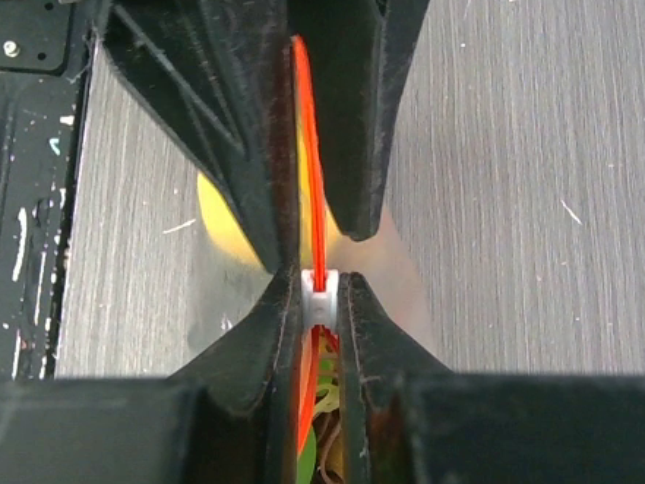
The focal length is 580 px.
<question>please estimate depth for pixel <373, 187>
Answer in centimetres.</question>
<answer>15.4</answer>
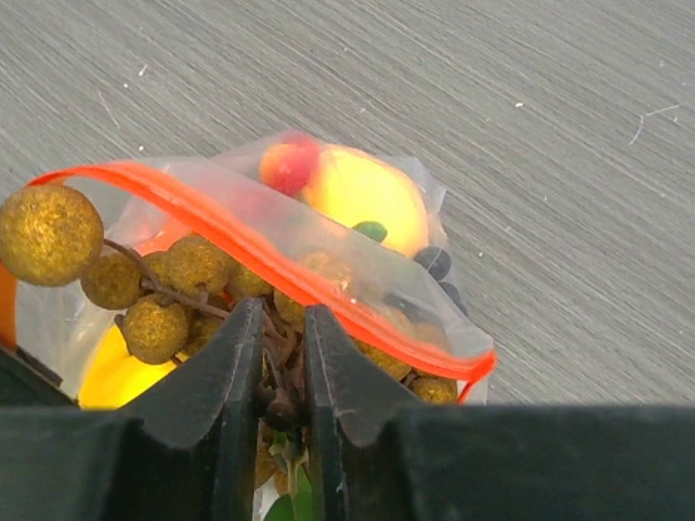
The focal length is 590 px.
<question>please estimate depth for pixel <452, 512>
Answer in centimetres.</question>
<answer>3.2</answer>
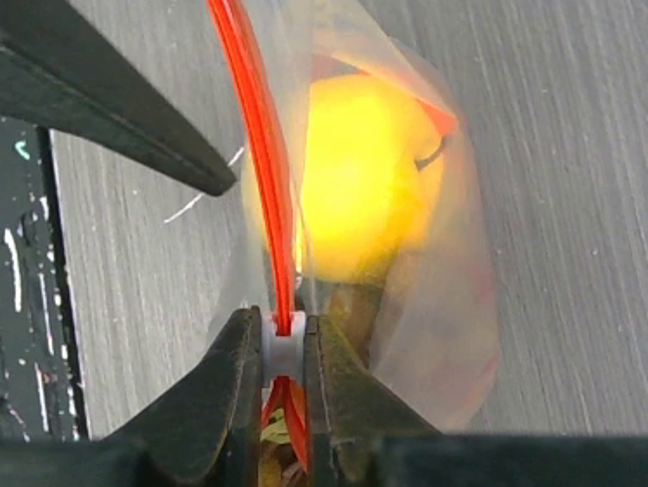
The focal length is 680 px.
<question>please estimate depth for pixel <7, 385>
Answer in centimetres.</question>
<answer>39.3</answer>
